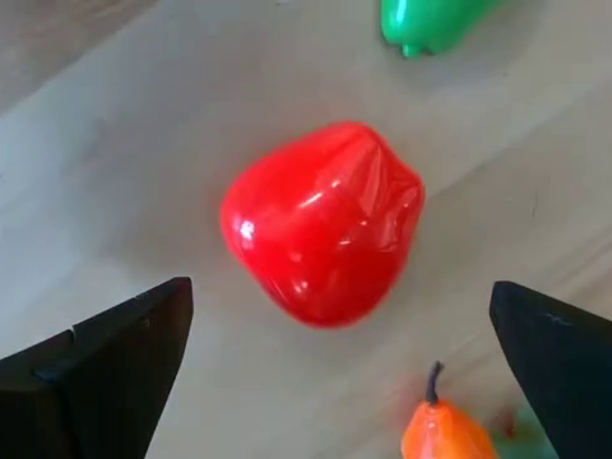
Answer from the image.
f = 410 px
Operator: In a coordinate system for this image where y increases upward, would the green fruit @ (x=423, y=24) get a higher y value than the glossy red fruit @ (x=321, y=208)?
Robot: yes
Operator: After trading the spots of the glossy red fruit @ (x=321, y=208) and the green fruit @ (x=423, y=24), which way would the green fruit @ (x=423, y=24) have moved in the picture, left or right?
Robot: left
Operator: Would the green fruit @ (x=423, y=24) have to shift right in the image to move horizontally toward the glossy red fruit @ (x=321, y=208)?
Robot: no
